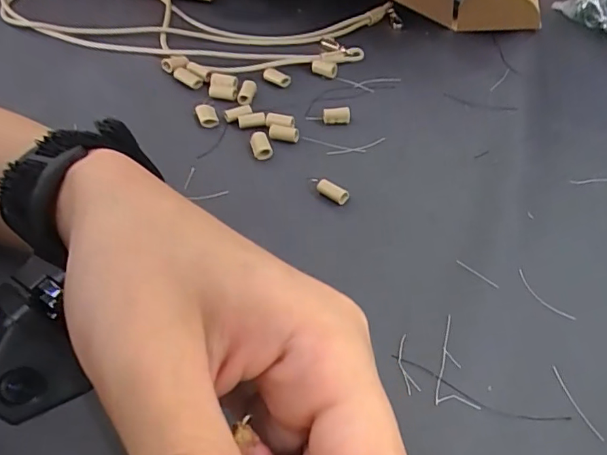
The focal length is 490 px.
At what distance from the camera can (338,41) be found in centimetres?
47.1

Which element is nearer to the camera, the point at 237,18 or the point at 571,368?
the point at 571,368

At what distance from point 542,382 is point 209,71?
13.49 inches

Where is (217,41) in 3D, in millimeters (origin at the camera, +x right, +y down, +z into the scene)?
(-76, -169, 474)

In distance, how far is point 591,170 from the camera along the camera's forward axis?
343 millimetres

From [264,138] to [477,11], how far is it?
26.1 cm

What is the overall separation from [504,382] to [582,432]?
42 mm

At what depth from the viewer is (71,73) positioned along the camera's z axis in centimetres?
49.5

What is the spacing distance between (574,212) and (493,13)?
0.775 ft

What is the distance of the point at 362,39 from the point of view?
18.91 inches

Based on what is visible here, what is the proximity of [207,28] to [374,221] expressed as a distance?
0.249 m

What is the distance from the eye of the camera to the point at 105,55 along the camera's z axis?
0.461 meters

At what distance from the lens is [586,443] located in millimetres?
214

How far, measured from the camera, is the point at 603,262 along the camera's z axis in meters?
0.290

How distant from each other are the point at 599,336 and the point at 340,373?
223mm

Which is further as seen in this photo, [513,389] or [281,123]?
[281,123]

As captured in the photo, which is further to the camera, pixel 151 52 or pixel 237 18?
pixel 237 18

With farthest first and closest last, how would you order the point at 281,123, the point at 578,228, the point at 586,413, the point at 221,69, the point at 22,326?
the point at 221,69 > the point at 281,123 > the point at 578,228 > the point at 586,413 > the point at 22,326

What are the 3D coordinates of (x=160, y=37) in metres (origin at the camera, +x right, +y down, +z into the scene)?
(-0.126, -0.169, 0.469)

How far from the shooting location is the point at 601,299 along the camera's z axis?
0.268 meters

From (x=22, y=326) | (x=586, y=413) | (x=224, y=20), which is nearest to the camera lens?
(x=22, y=326)

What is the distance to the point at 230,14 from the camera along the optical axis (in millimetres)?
505

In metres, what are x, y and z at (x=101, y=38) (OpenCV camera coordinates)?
(-0.172, -0.162, 0.459)
